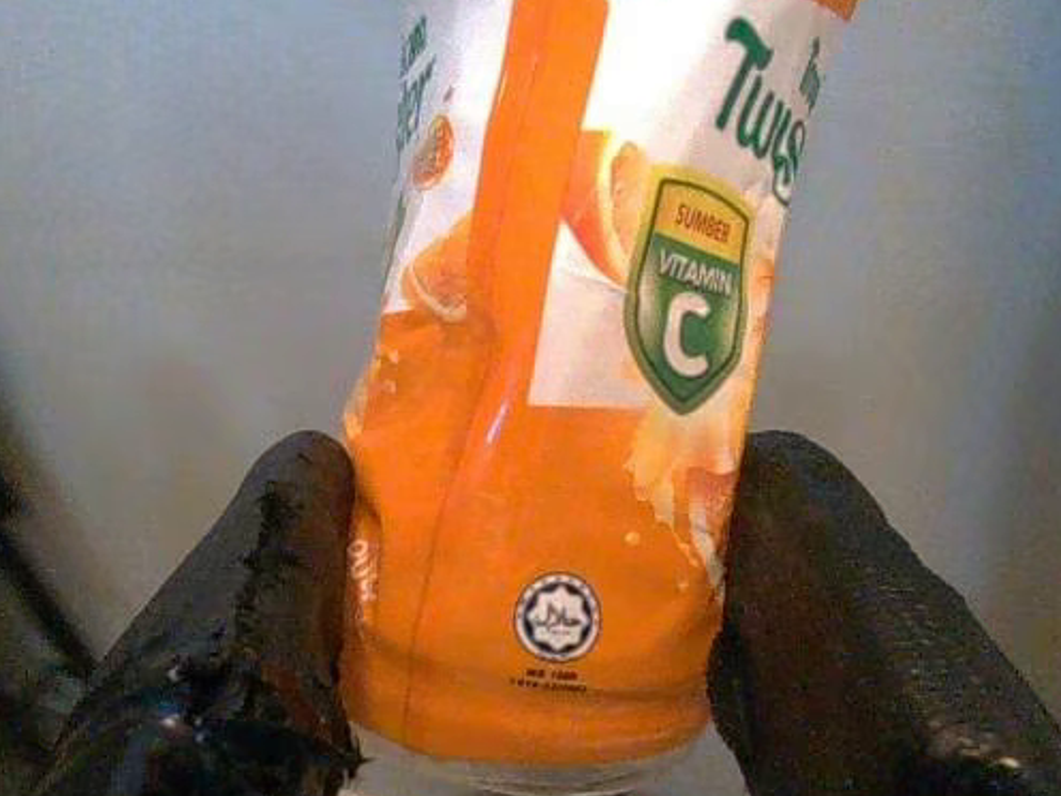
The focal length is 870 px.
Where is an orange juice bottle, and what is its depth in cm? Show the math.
Position in the image: (617, 58)
Edges: (382, 306), (758, 353)
Span in the image = sqrt((758 - 382)^2 + (353 - 306)^2) = 379 px
Physical span ≈ 3.7 cm
Distance from the camera = focal length * physical span / span in the image = 870 * 3.7 / 379 = 8.5 cm
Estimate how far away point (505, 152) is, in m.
0.080
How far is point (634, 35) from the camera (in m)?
0.077
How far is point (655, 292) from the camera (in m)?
0.080
